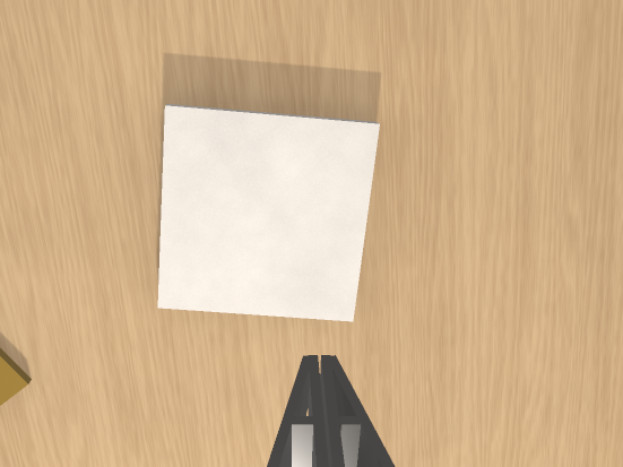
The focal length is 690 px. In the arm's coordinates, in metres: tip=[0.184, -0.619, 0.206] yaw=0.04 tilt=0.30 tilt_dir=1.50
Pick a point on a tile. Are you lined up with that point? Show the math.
Tile: pixel (264, 212)
Spot straight below the gripper: (283, 203)
Error right in the image: about -0.010 m
Error up in the image: about -0.004 m
Image right, in the arm's axes = (cos(yaw), sin(yaw)) = (cos(0.04), sin(0.04)) = (0.999, 0.040)
Image up, in the arm's axes = (-sin(yaw), cos(yaw)) = (-0.040, 0.999)
Move = error right * image right + error up * image up = -0.010 * (0.999, 0.040) + (-0.004) * (-0.040, 0.999) = (-0.010, -0.004) m
Goal = tip + move = (0.184, -0.619) + (-0.010, -0.004) = (0.174, -0.623) m
Distance to move = sqrt((-0.010)^2 + (-0.004)^2) = 0.011 m
Lined up (within 0.02 m)? 0.011 < 0.02, so yes
